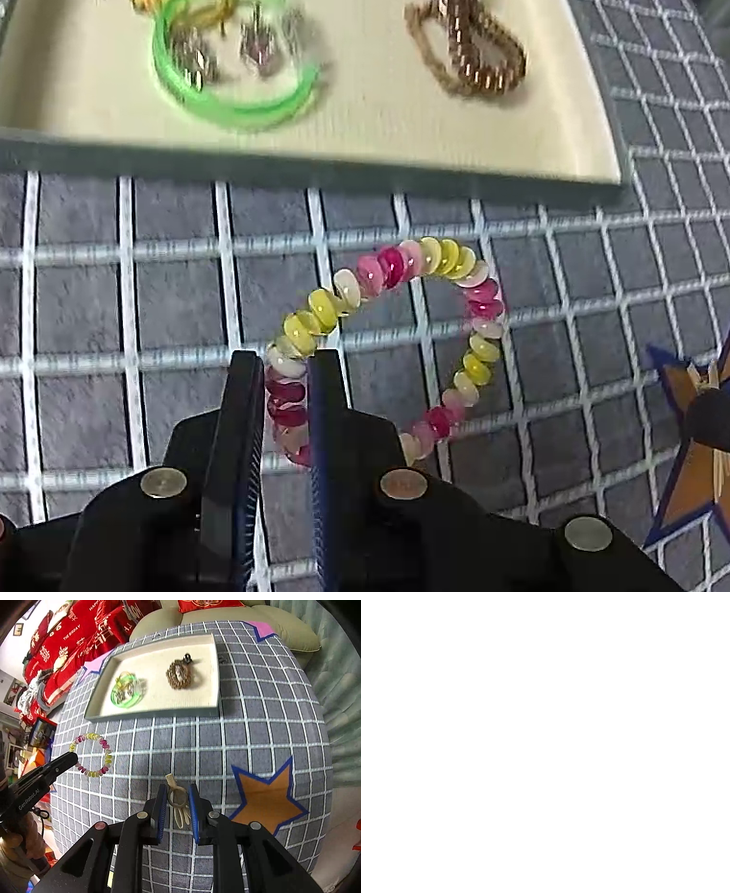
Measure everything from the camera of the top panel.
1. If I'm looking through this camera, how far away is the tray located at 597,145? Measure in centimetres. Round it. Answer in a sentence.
Measured from the camera, the tray located at 597,145 is 29 centimetres away.
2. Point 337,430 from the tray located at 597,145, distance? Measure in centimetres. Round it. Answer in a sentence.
Between point 337,430 and the tray located at 597,145, the distance is 25 centimetres.
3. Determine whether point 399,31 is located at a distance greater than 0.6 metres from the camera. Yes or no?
No.
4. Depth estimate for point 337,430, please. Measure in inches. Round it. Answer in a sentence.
Point 337,430 appears at a camera distance of 4 inches.
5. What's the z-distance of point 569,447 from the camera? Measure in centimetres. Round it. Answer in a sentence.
In this image, the depth of point 569,447 is roughly 26 centimetres.
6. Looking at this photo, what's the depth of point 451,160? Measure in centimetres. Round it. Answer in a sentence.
Looking through the camera, point 451,160 is about 27 centimetres away.
